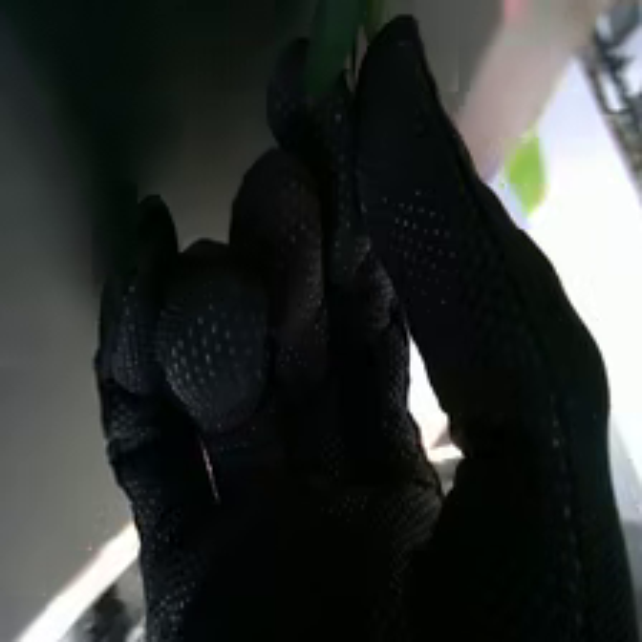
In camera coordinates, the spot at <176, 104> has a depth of 11.9 centimetres.
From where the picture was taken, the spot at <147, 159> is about 12.2 centimetres away.
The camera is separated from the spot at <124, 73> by 10.4 centimetres.
